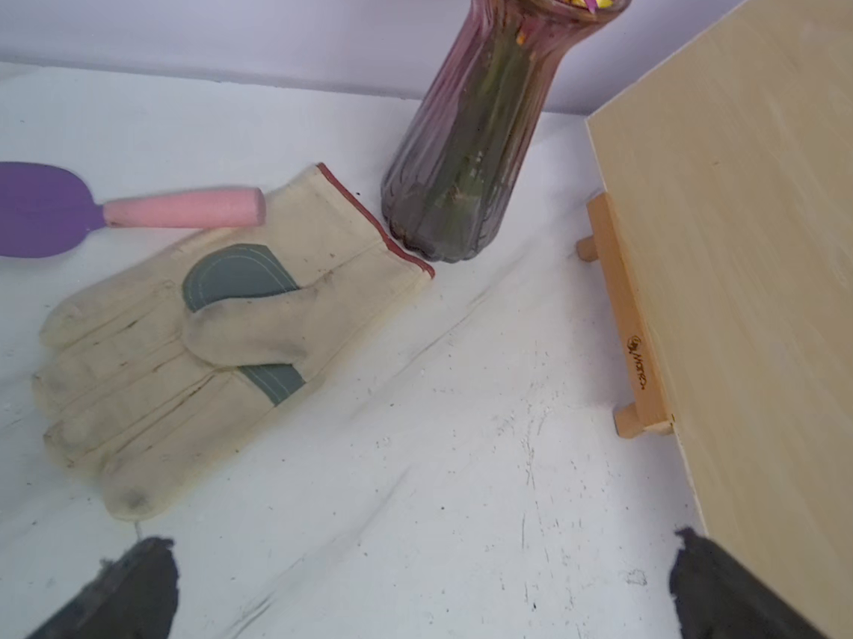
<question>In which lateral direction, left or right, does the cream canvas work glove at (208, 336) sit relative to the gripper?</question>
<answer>Left</answer>
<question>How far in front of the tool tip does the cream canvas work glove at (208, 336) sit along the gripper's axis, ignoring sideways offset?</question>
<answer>Approximately 19.9 cm</answer>
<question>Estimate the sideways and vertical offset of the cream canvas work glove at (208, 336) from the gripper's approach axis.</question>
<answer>13.8 cm to the left / 7.9 cm down</answer>
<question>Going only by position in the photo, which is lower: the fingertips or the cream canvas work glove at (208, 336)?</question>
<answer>The fingertips</answer>
